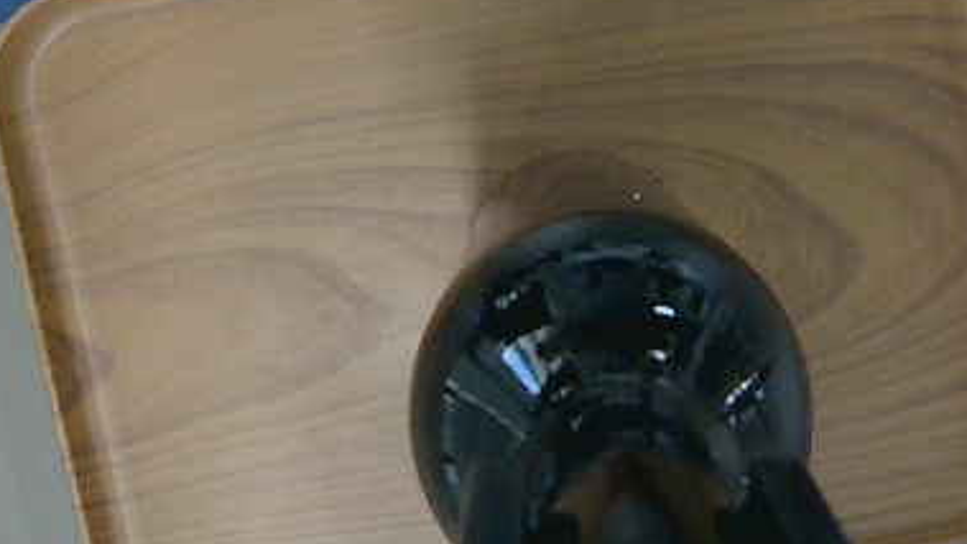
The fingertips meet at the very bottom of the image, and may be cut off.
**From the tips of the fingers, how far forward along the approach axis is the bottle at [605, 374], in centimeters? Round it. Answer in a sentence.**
Counting only the direction the gripper points, the bottle at [605, 374] is ahead of the jaw tips by 3 centimeters.

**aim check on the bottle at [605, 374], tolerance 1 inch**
yes

